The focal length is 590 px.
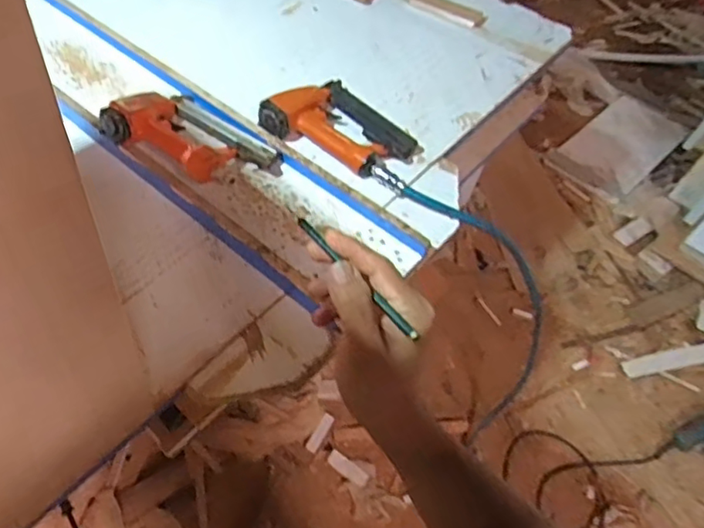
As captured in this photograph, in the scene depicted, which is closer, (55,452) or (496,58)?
(55,452)

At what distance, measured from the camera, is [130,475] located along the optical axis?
49.48 inches

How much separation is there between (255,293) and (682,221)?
5.021 feet

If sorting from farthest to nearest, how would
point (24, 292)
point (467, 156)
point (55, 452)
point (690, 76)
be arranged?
point (690, 76) > point (467, 156) > point (55, 452) > point (24, 292)

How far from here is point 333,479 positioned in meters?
1.38

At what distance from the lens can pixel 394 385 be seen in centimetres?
42.5

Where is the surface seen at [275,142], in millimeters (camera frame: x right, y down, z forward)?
(-116, -183, 873)

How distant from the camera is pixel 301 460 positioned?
1388mm

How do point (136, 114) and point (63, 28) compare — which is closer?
point (136, 114)

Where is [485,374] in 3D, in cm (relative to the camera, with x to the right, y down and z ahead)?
(34.3, 29.0, 169.7)

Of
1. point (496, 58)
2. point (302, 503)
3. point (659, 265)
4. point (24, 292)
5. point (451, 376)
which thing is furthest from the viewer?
point (659, 265)

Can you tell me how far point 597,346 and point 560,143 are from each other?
74.9cm

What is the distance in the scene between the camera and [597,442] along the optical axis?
1.55m

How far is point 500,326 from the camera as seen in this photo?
66.71 inches

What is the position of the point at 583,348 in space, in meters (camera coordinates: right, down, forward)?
(0.578, 0.211, 1.670)

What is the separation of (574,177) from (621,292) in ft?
1.37

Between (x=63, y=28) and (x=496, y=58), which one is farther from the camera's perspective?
(x=496, y=58)

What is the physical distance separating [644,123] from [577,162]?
257mm

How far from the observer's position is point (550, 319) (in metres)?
1.69

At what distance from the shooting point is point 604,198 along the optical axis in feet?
6.38

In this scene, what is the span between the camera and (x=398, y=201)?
0.89 m

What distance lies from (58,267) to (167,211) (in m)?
0.45

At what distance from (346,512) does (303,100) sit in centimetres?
92.9
